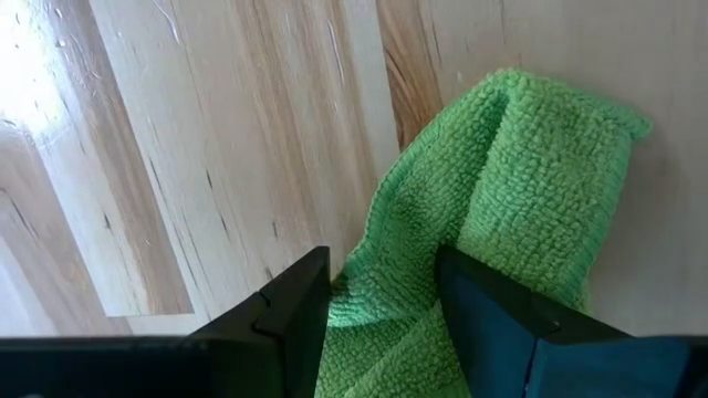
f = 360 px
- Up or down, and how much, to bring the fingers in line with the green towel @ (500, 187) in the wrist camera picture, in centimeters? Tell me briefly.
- 2.8 centimetres up in the tool frame.
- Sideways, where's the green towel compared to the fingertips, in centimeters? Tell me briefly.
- Roughly 2.6 centimetres to the right.
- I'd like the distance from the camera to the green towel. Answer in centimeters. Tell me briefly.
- 8.9 centimetres.
